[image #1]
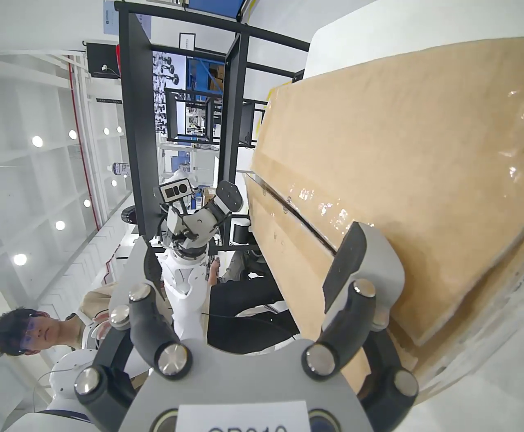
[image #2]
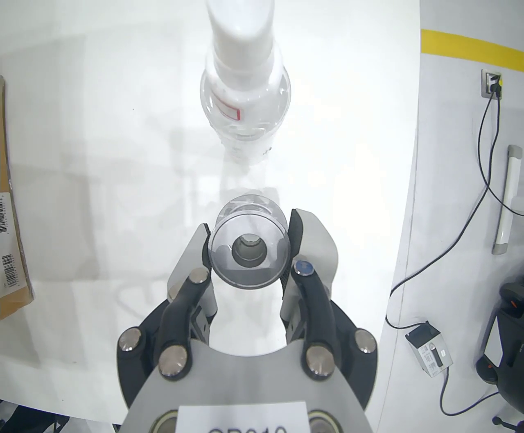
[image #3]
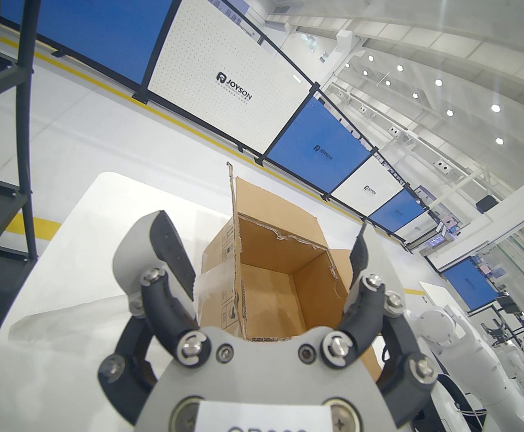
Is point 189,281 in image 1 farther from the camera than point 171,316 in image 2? Yes.
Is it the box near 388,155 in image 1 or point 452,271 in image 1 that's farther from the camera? box near 388,155 in image 1
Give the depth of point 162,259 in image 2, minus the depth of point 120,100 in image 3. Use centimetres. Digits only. -149.5
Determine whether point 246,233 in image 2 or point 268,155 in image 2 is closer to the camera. point 246,233 in image 2
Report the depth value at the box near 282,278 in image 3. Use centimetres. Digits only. 59.3
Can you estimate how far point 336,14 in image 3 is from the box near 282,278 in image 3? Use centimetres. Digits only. 741.5
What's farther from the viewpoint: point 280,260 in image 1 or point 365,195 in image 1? point 280,260 in image 1
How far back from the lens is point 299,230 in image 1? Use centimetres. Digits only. 17.9
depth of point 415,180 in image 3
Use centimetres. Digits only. 532.3
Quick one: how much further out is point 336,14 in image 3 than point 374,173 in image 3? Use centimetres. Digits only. 193.3
